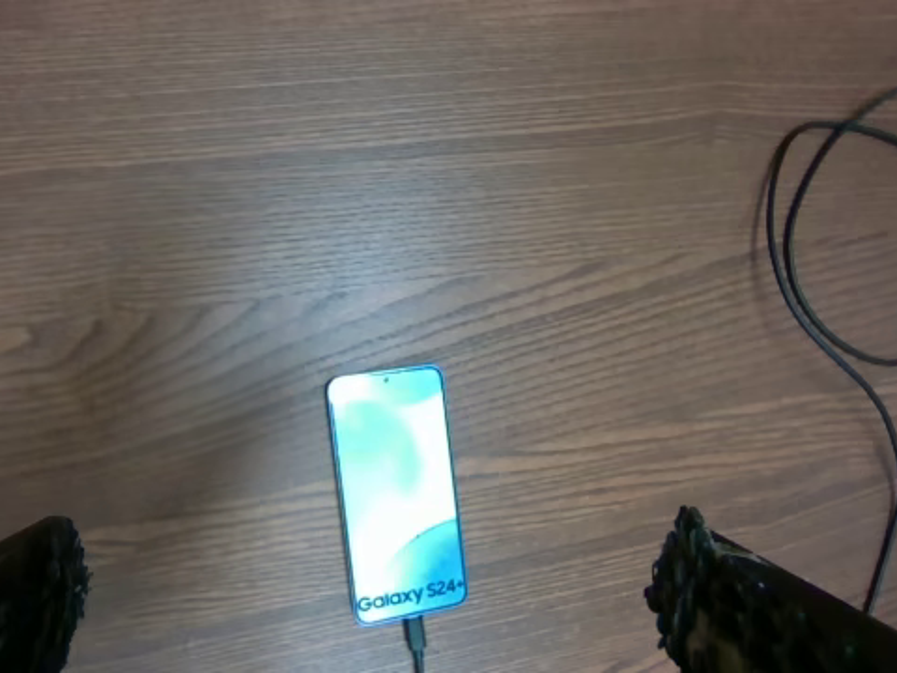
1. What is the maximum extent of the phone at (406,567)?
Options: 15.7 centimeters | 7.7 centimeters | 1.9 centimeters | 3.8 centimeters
15.7 centimeters
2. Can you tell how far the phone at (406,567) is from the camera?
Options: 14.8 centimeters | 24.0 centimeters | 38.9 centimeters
38.9 centimeters
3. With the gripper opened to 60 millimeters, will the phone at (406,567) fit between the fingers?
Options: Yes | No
No
